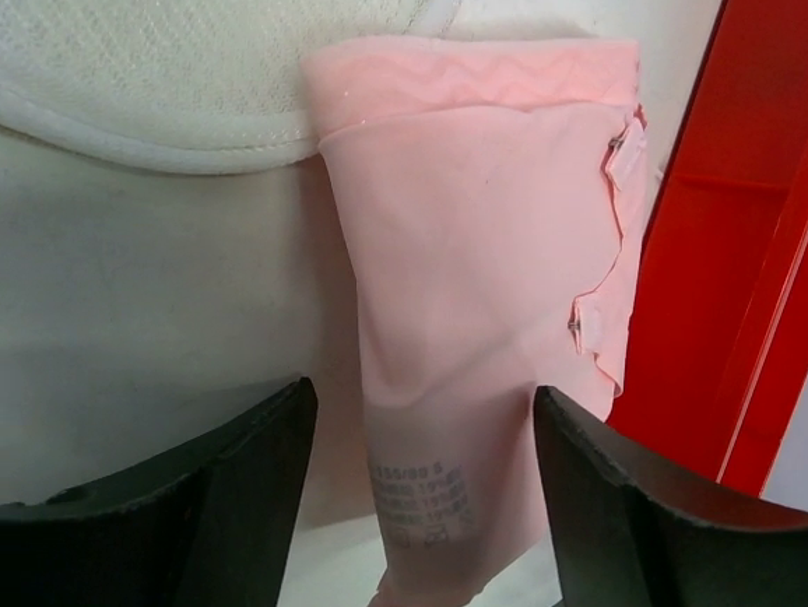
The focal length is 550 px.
<question>Operator question: is the bra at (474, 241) on the right of the gripper?</question>
<answer>Yes.</answer>
<question>how far do the fingers have to go forward to get to the bra
(Unit: inches)</question>
<answer>Approx. 0.5 in.</answer>
